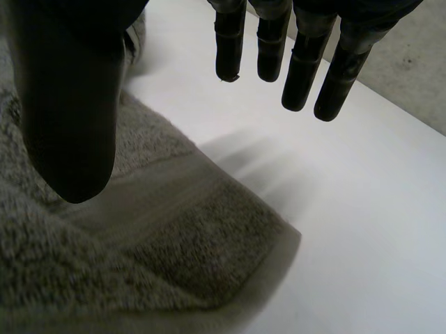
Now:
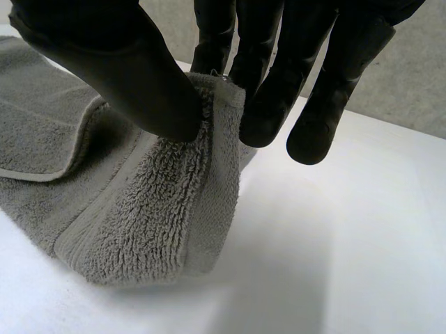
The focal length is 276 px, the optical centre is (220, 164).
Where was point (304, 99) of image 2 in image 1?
[425, 125]
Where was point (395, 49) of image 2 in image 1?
out of view
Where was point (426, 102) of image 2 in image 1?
out of view
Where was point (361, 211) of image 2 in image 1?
out of view
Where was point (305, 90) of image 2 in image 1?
[430, 115]
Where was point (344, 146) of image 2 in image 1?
out of view
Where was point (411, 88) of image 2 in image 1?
out of view
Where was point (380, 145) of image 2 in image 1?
out of view
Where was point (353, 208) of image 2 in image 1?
out of view
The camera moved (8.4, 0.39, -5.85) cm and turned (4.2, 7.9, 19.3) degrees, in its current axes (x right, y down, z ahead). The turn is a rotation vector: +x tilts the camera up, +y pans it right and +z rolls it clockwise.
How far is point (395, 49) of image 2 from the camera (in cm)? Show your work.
In image 1: out of view, so can't triangulate
Depth ≈ 54.1 cm
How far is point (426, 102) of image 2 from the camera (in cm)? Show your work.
In image 1: out of view, so can't triangulate
Depth ≈ 56.0 cm
